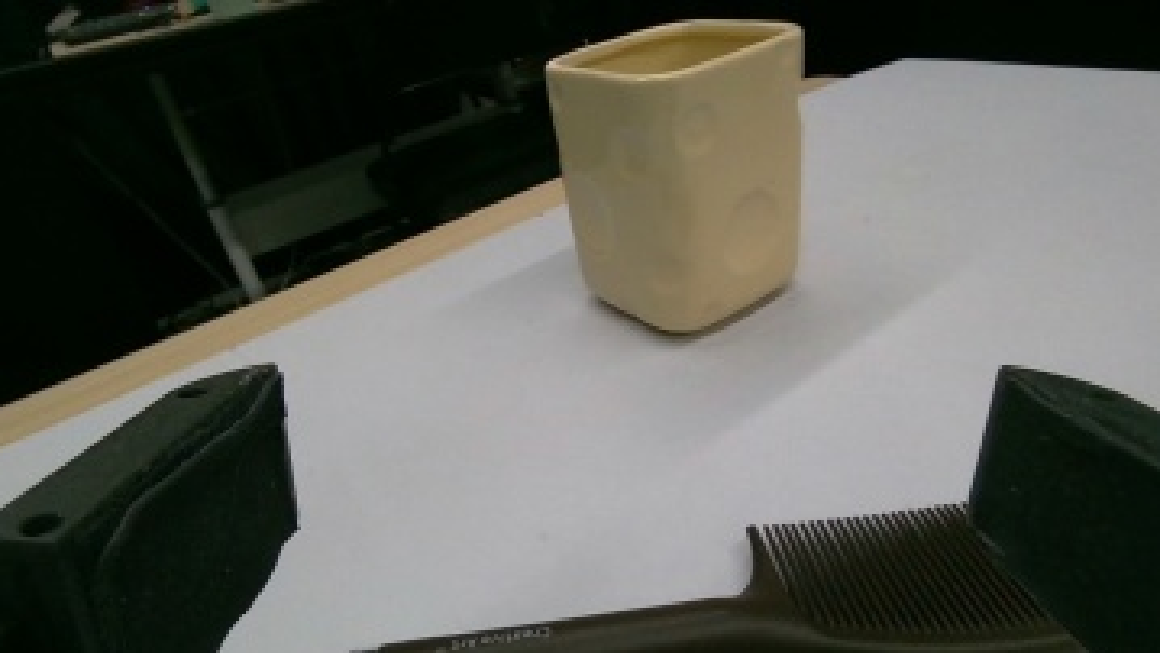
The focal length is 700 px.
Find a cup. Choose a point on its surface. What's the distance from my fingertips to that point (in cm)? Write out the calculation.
Where the fingertips would meet: at (641, 434), depth ≈ 11.4 cm
Cup: at (673, 105), depth ≈ 24.2 cm
Forward = object depth − fingertip depth = 24.2 − 11.4 = 12.8 cm
Right of the fingertips ≈ 2.2 cm
Down from the fingertips ≈ -10.5 cm
Total distance = √(forward² + right² + down²) = √(12.8² + 2.2² + (-10.5)²) = 16.7 cm
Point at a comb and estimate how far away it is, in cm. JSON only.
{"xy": [880, 593], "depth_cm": 18.0}
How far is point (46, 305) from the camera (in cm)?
146.0
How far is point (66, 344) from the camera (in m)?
1.509
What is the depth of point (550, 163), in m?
1.236
